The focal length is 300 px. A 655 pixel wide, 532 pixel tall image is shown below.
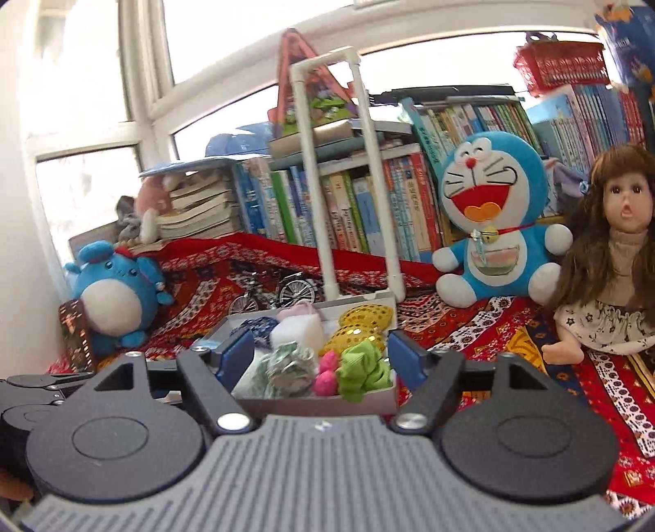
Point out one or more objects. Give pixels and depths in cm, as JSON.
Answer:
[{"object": "mint checked scrunchie", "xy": [289, 370], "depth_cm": 28.0}, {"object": "gold sequin bow", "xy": [362, 325], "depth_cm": 37.5}, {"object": "lime green scrunchie", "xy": [362, 368], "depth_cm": 26.9}, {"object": "shallow grey box", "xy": [311, 403], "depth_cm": 27.0}]

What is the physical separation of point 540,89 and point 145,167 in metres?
1.061

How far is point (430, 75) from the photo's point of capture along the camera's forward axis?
0.585 metres

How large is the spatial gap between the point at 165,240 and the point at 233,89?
1.476ft

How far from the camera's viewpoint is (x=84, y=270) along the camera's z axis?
0.521 metres

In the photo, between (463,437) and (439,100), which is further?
(439,100)

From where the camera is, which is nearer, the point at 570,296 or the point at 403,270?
the point at 570,296

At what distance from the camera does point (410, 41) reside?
0.554 m

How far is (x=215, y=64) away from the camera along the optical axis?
689 mm

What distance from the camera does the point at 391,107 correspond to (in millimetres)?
533

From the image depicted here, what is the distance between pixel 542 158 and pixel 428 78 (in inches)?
13.09

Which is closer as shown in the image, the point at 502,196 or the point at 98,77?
the point at 502,196

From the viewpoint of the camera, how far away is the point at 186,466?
0.040 metres

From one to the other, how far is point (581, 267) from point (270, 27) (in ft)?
2.937

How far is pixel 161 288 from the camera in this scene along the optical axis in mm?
607

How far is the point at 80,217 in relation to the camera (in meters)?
0.605

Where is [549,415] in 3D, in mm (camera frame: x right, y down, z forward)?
(50, 34, 47)

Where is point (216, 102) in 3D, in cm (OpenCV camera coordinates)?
(-29.9, -44.4, 73.8)
